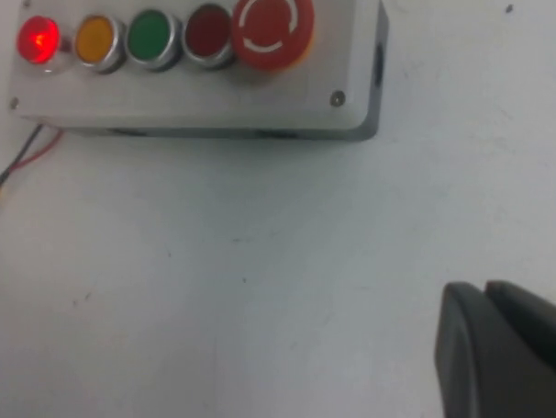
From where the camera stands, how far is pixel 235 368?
12.99 inches

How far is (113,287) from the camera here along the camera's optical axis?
1.197 ft

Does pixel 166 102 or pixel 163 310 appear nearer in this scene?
pixel 166 102

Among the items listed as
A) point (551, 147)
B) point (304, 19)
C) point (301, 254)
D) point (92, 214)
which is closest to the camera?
point (304, 19)

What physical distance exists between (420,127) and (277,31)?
103 millimetres

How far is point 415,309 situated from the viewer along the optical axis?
0.296 meters

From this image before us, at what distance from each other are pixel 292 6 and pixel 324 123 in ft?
0.184

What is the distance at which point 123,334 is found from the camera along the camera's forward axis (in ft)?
1.179

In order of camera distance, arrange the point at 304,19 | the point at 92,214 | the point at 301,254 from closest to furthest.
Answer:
the point at 304,19
the point at 301,254
the point at 92,214

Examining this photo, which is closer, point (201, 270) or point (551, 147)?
point (551, 147)

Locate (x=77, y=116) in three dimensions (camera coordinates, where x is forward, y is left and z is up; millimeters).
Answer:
(303, 110, 51)

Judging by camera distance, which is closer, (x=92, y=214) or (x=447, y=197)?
(x=447, y=197)

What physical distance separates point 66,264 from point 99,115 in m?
0.130

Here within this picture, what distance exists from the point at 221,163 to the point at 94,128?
0.078 meters

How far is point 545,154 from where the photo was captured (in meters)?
0.280

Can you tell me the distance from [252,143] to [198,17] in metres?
0.091

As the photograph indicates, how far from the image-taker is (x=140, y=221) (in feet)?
1.184

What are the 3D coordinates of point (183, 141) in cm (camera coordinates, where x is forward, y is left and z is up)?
(35.5, 6.1, 4.4)

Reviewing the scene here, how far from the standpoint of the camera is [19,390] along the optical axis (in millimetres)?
387

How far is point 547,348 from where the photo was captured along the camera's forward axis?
75 millimetres

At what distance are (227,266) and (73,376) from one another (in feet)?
0.446

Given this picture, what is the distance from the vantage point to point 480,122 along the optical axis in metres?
0.292

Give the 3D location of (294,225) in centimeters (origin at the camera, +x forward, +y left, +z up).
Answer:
(32.3, -0.9, -1.0)
